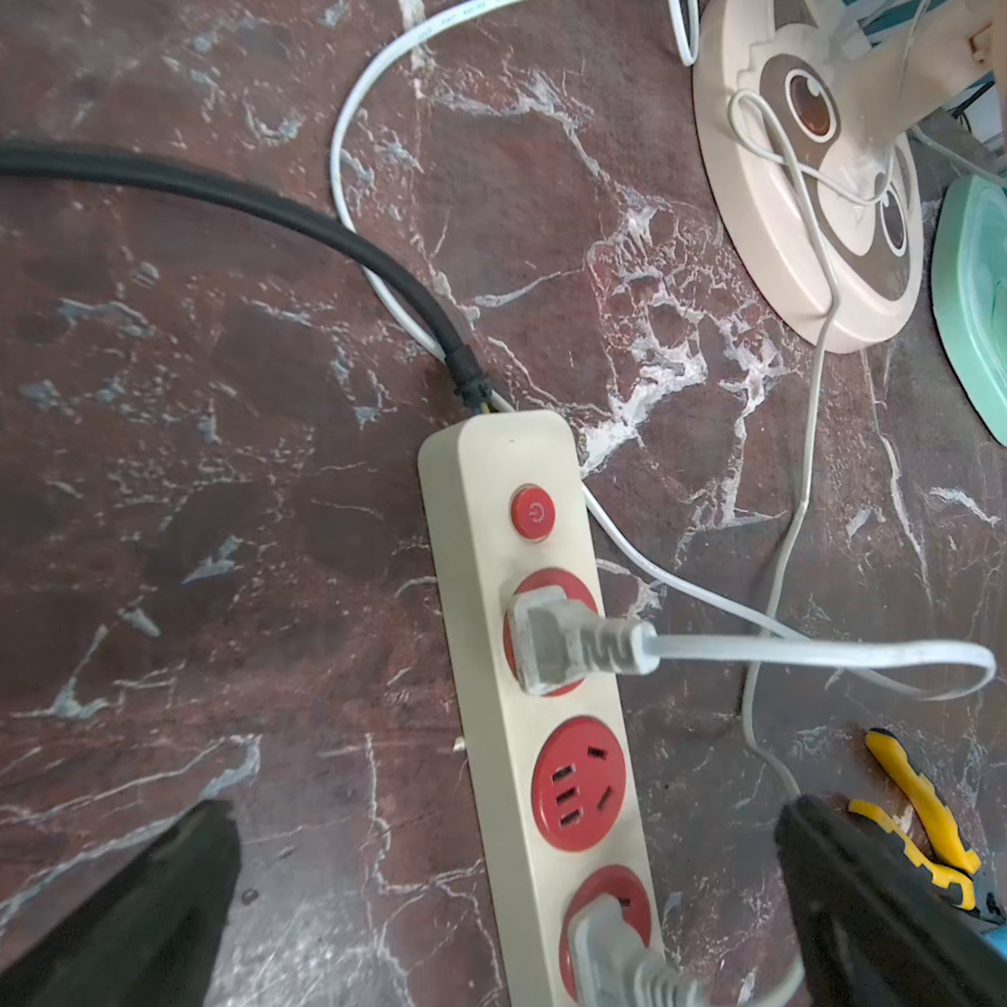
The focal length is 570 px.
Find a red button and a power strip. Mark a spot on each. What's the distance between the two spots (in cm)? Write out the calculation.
Red button: pixel (533, 505), depth ≈ 17.9 cm
Power strip: pixel (499, 470), depth ≈ 17.6 cm
Difference in the image plane ≈ 1.5 cm
Depth difference = 17.9 − 17.6 = 0.3 cm
Total distance = √(difference in the image plane² + depth difference²) = √(1.5² + 0.3²) = 1.5 cm
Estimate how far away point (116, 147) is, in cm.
15.1
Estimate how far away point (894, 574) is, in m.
0.361
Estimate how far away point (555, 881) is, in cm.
17.3
